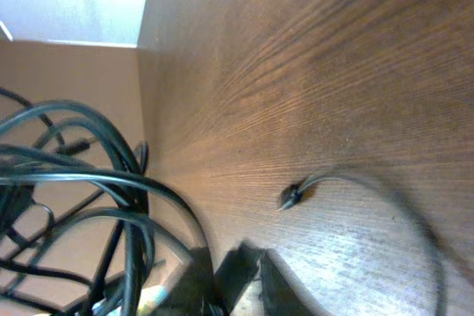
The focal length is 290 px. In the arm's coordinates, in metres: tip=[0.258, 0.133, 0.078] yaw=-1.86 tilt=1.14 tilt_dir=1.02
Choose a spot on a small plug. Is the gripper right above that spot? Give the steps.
Small plug: pixel (290, 197)
Where the gripper would land: (412, 216)
Offset right in the image ≈ -0.096 m
Offset up in the image ≈ -0.020 m (measured in the arm's xy plane; from this camera angle, the point appears above the landing spot)
Image right, in the arm's axes = (cos(yaw), sin(yaw)) = (cos(-1.86), sin(-1.86)) = (-0.285, -0.958)
Image up, in the arm's axes = (-sin(yaw), cos(yaw)) = (0.958, -0.285)
Move = offset right * image right + offset up * image up = -0.096 * (-0.285, -0.958) + (-0.020) * (0.958, -0.285) = (0.008, 0.098) m
Goal = tip + move = (0.258, 0.133) + (0.008, 0.098) = (0.266, 0.231) m
Length of the move = sqrt(0.008^2 + 0.098^2) = 0.098 m
Lined up (within 0.02 m)? 0.098 >= 0.02, so no
